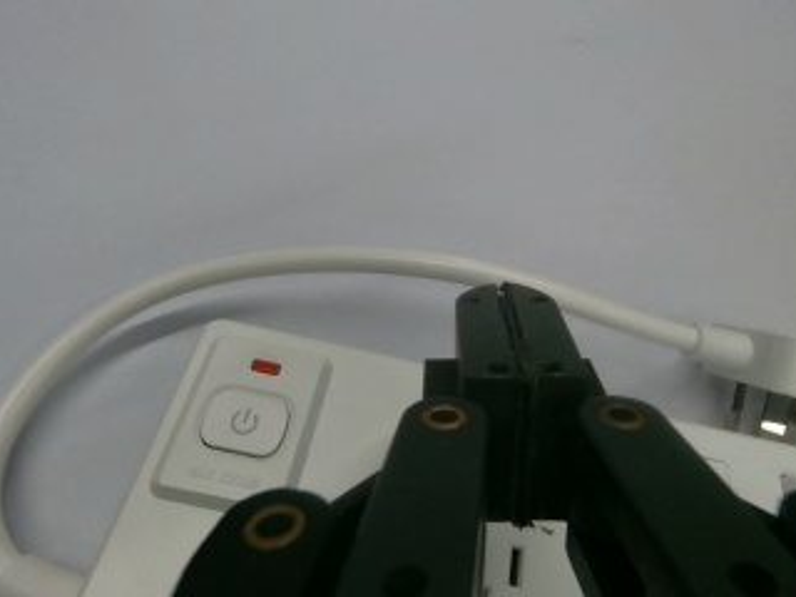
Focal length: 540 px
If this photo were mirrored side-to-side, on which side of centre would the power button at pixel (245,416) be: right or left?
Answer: right
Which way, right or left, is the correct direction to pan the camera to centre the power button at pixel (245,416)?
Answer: left
